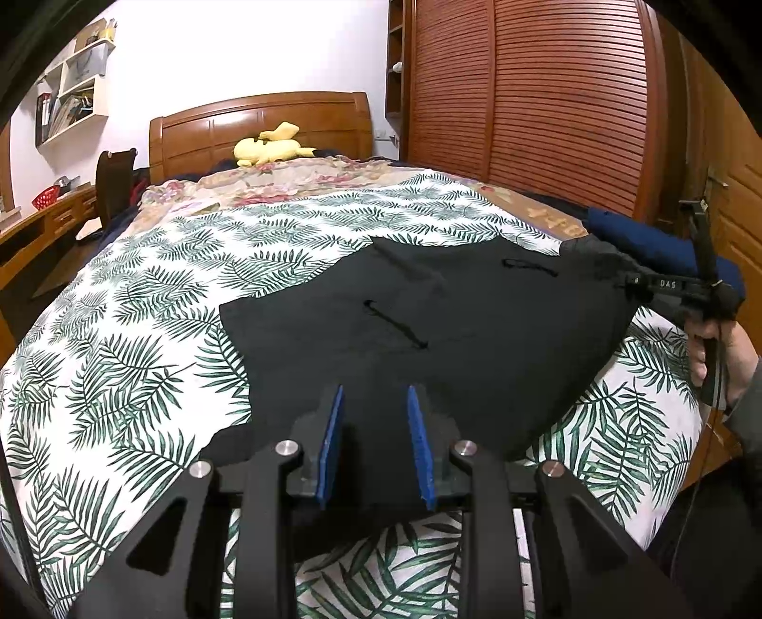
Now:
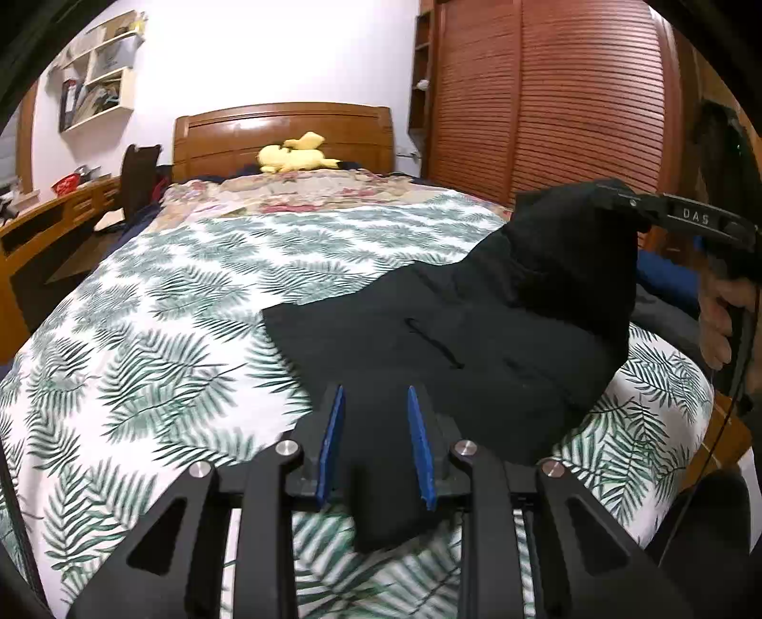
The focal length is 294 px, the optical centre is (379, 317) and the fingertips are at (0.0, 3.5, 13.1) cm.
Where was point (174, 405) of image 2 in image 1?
[129, 409]
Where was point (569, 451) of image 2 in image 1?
[548, 450]
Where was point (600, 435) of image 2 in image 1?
[586, 431]
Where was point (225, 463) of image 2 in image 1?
[168, 467]
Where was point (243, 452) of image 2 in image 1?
[183, 455]
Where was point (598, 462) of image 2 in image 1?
[583, 465]
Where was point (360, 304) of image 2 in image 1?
[317, 290]
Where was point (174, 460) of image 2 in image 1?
[124, 465]
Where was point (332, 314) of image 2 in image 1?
[288, 303]
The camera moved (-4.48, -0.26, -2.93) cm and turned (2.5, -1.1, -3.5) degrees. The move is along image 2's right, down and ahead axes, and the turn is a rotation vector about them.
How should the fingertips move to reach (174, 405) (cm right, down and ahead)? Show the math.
In image 1: (129, 409)
Lens distortion: too large to triangulate
Depth ≈ 22.9 cm
Right of the camera ≈ -20.2 cm
Down from the camera ≈ 8.7 cm
Offset = (right, down, depth) − fingertips = (-20.2, 8.7, 22.9) − (0.0, 3.5, 13.1) = (-20.2, 5.2, 9.8) cm
If I closed now, would that point be between the fingertips? no
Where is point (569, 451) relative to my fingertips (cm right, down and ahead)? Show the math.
In image 1: (548, 450)
Lens distortion: too large to triangulate
Depth ≈ 19.1 cm
Right of the camera ≈ 16.2 cm
Down from the camera ≈ 11.4 cm
Offset = (right, down, depth) − fingertips = (16.2, 11.4, 19.1) − (0.0, 3.5, 13.1) = (16.2, 7.9, 6.0) cm
If I closed now, would that point be between the fingertips? no
